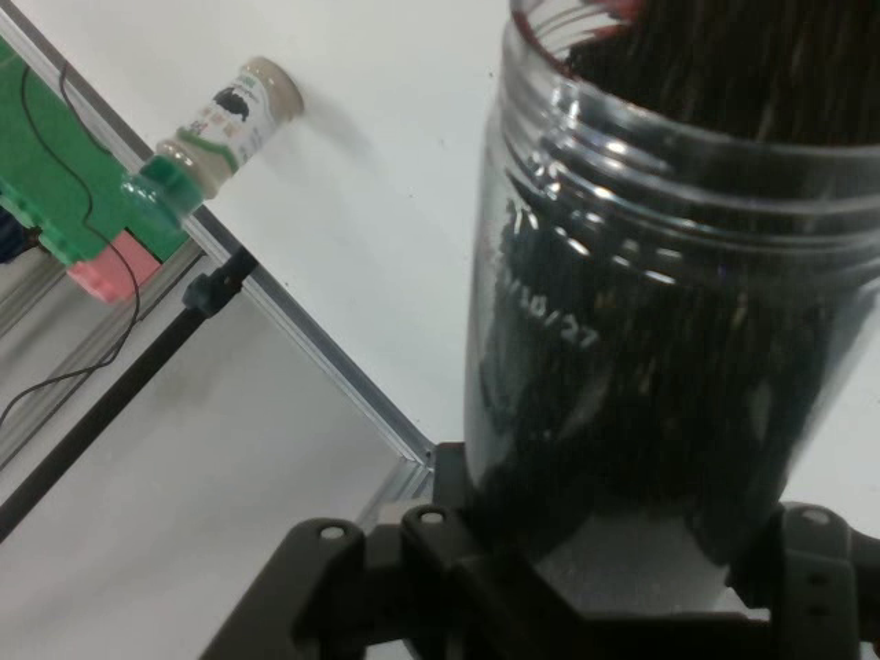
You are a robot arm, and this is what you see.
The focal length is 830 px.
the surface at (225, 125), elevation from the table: 4.5 cm
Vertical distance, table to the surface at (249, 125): 3.6 cm
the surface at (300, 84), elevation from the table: 0.0 cm
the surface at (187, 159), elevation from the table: 7.3 cm
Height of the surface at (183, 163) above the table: 7.6 cm
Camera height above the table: 22.0 cm
